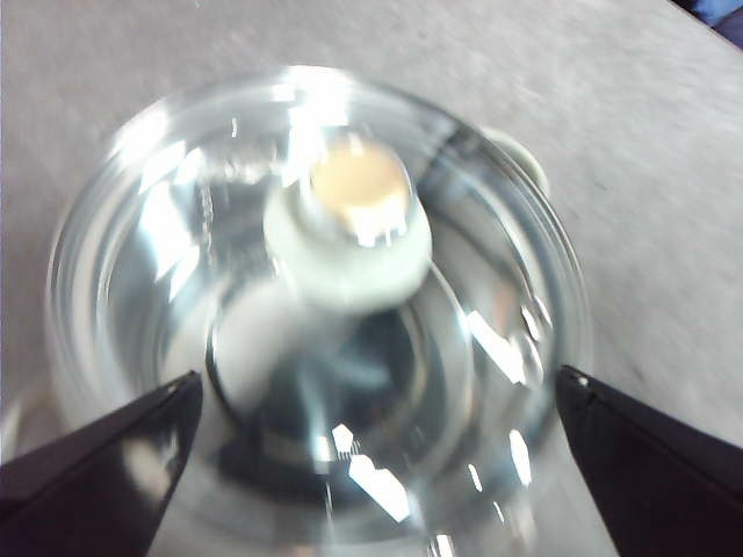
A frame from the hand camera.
> Fingertips to the lid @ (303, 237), what's the distance?
86 mm.
